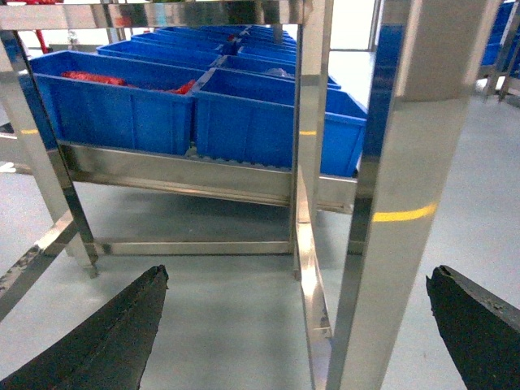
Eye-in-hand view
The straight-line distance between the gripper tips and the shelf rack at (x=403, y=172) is 4.5 in.
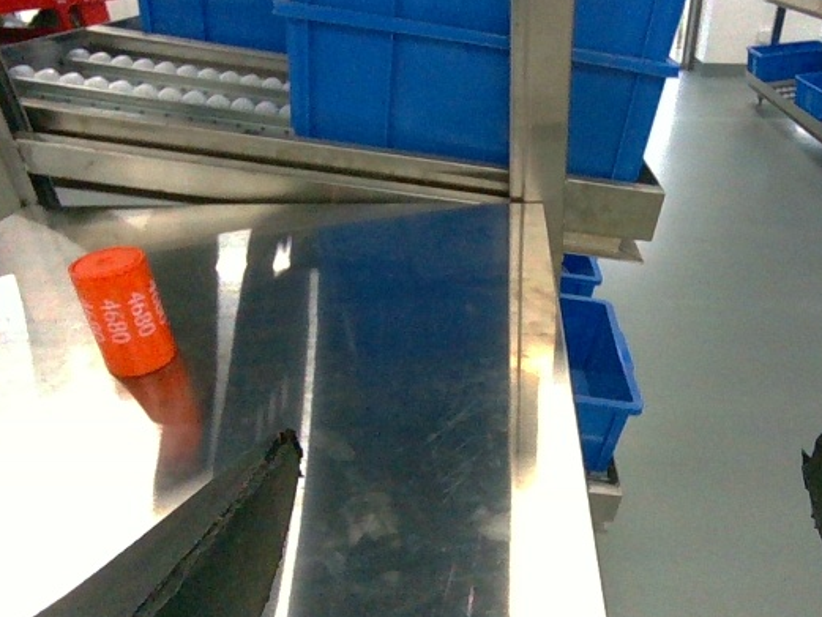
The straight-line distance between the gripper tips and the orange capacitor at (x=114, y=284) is 16.5 in.
